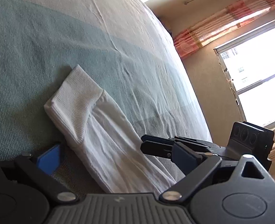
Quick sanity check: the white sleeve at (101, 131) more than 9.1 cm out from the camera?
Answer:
yes
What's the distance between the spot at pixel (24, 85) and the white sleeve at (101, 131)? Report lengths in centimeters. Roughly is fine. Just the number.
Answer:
9
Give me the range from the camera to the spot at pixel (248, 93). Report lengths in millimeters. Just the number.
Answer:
2266
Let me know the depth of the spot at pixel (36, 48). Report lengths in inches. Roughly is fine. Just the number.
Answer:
6
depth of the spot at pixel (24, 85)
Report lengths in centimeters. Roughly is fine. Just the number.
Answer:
13
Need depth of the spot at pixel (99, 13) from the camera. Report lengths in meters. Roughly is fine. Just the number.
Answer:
0.31
